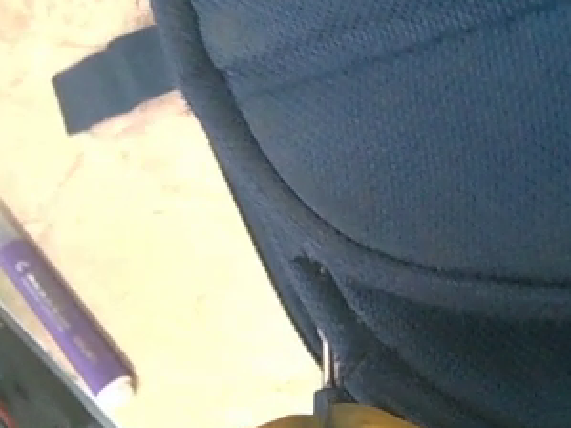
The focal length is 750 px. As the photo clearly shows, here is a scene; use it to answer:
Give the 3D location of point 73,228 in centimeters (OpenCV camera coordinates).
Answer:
(-9.2, 0.6, 33.4)

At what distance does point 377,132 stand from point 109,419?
289mm

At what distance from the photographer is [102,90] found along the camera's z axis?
291 mm

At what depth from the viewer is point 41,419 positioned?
382 mm

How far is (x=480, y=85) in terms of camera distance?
0.086 m

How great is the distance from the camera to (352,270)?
105mm

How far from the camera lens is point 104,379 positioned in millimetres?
320

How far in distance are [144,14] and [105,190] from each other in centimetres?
7.8

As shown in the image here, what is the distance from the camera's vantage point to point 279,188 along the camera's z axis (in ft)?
0.355

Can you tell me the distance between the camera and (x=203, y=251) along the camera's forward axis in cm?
27.2

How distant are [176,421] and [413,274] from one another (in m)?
0.230

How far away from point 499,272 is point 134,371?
254 millimetres

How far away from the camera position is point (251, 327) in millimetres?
262

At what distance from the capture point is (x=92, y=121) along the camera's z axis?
30.1 cm

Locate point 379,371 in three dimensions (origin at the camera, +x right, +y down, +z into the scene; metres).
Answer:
(0.014, 0.024, 0.114)

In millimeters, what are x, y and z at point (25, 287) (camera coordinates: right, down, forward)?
(-118, 33, 351)

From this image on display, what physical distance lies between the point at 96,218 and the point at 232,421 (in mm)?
101
